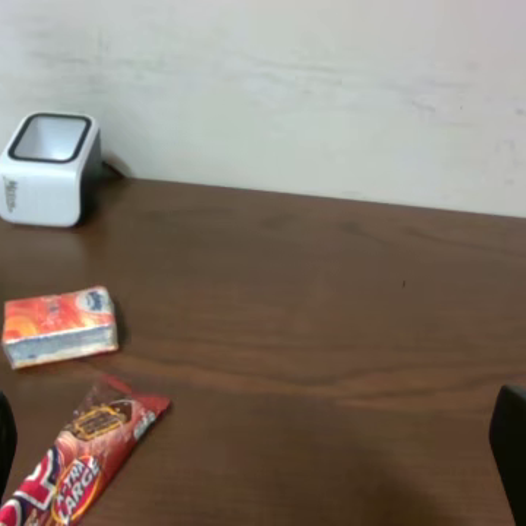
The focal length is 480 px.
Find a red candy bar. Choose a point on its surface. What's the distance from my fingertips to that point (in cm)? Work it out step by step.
Where the fingertips would meet: pixel (243, 435), depth: about 9.5 cm
Red candy bar: pixel (117, 414), depth: about 27.1 cm
Ahead = object depth - fingertip depth = 27.1 - 9.5 = 17.6 cm
Right of the fingertips: about -7.2 cm
Down from the fingertips: about 5.3 cm
Distance = sqrt(ahead^2 + right^2 + down^2) = sqrt(17.6^2 + (-7.2)^2 + 5.3^2) = 19.7 cm
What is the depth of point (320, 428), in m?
0.293
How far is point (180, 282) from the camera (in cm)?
41.8
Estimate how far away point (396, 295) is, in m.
0.425
